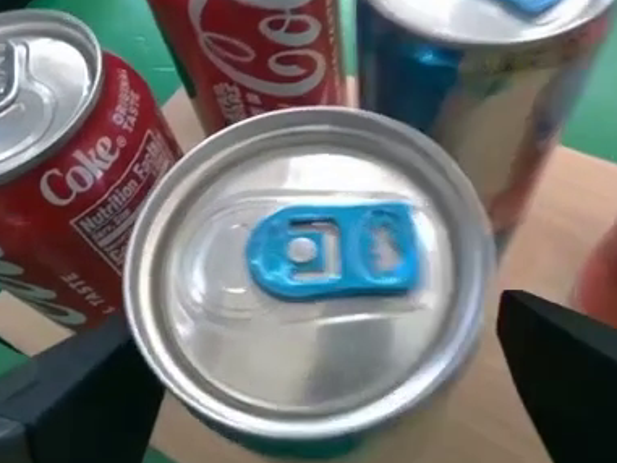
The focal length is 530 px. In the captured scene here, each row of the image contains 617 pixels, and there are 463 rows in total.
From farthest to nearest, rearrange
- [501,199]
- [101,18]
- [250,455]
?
[101,18], [250,455], [501,199]

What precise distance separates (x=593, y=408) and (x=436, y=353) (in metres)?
0.027

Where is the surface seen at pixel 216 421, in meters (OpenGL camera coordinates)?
(-0.013, -0.026, -0.071)

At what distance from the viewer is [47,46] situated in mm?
125

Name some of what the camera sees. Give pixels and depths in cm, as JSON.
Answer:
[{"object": "silver can", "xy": [311, 264], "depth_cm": 8.0}]

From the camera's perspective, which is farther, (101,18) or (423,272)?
(101,18)

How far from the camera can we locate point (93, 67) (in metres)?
0.119

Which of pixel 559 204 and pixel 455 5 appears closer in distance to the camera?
pixel 455 5

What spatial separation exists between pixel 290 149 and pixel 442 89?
3.4cm

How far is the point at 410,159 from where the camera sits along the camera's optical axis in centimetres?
8.8

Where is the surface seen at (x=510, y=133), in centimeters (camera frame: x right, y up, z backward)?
(4.3, 2.1, -11.3)

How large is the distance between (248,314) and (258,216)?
0.054ft

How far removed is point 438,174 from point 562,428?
0.154 feet

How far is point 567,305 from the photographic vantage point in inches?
8.32

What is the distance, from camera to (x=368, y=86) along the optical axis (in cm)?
11.9

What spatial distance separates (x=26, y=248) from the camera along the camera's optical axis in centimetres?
11.7

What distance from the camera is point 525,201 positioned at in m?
0.151

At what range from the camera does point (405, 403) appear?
0.071m
